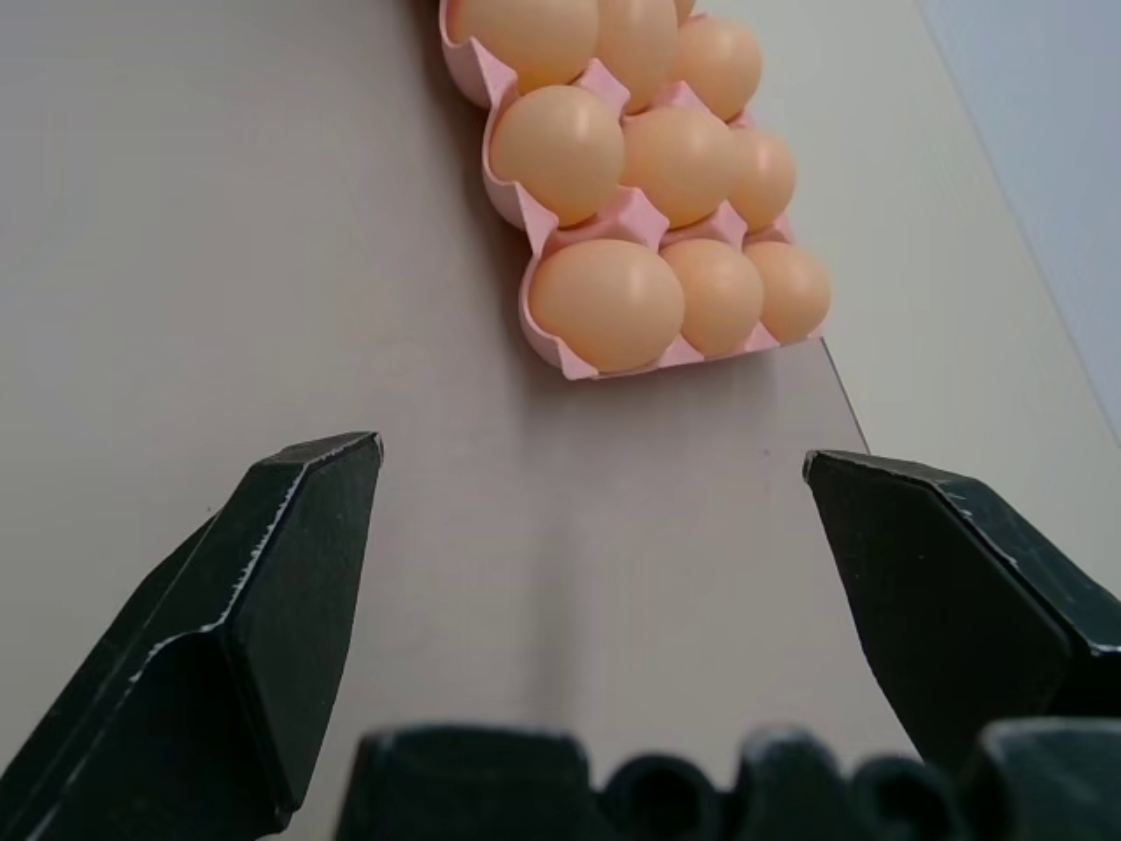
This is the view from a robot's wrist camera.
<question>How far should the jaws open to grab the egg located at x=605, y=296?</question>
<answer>~4.3 centimeters</answer>
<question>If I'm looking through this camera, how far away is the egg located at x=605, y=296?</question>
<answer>~19.6 centimeters</answer>
